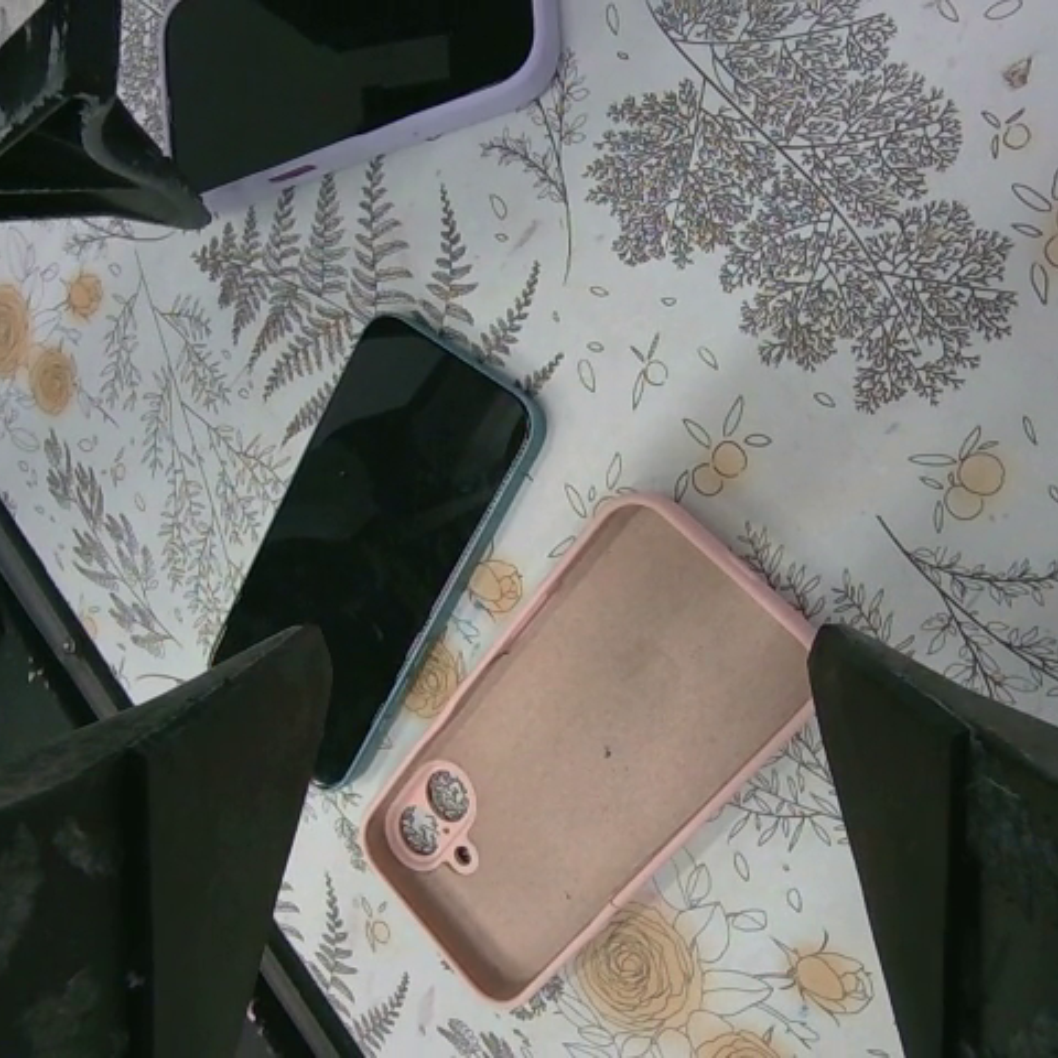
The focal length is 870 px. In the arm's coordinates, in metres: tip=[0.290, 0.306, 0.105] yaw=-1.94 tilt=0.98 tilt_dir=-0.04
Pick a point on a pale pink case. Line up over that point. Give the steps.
Pale pink case: at (649, 677)
Going straight down, the gripper lands at: (715, 621)
Error right in the image: about -0.019 m
Error up in the image: about -0.016 m
Image right, in the arm's axes = (cos(yaw), sin(yaw)) = (cos(-1.94), sin(-1.94)) = (-0.361, -0.933)
Image up, in the arm's axes = (-sin(yaw), cos(yaw)) = (0.933, -0.361)
Move = error right * image right + error up * image up = -0.019 * (-0.361, -0.933) + (-0.016) * (0.933, -0.361) = (-0.008, 0.024) m
Target = tip + move = (0.290, 0.306) + (-0.008, 0.024) = (0.282, 0.330) m
Length of the move = sqrt((-0.008)^2 + 0.024^2) = 0.025 m
Lined up already (within 0.02 m)? 0.025 >= 0.02, so no
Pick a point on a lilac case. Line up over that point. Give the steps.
Lilac case: at (527, 82)
Going straight down, the gripper lands at: (715, 621)
Error right in the image: about -0.049 m
Error up in the image: about 0.152 m
Image right, in the arm's axes = (cos(yaw), sin(yaw)) = (cos(-1.94), sin(-1.94)) = (-0.361, -0.933)
Image up, in the arm's axes = (-sin(yaw), cos(yaw)) = (0.933, -0.361)
Move = error right * image right + error up * image up = -0.049 * (-0.361, -0.933) + 0.152 * (0.933, -0.361) = (0.160, -0.009) m
Target = tip + move = (0.290, 0.306) + (0.160, -0.009) = (0.450, 0.297) m
Length of the move = sqrt(0.160^2 + (-0.009)^2) = 0.160 m
Lined up already (within 0.02 m)? 0.160 >= 0.02, so no
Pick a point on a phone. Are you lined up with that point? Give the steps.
Phone: at (424, 441)
Going straight down, the gripper lands at: (715, 621)
Error right in the image: about -0.088 m
Error up in the image: about 0.052 m
Image right, in the arm's axes = (cos(yaw), sin(yaw)) = (cos(-1.94), sin(-1.94)) = (-0.361, -0.933)
Image up, in the arm's axes = (-sin(yaw), cos(yaw)) = (0.933, -0.361)
Move = error right * image right + error up * image up = -0.088 * (-0.361, -0.933) + 0.052 * (0.933, -0.361) = (0.080, 0.063) m
Target = tip + move = (0.290, 0.306) + (0.080, 0.063) = (0.370, 0.369) m
Length of the move = sqrt(0.080^2 + 0.063^2) = 0.102 m
Lined up (within 0.02 m)? 0.102 >= 0.02, so no
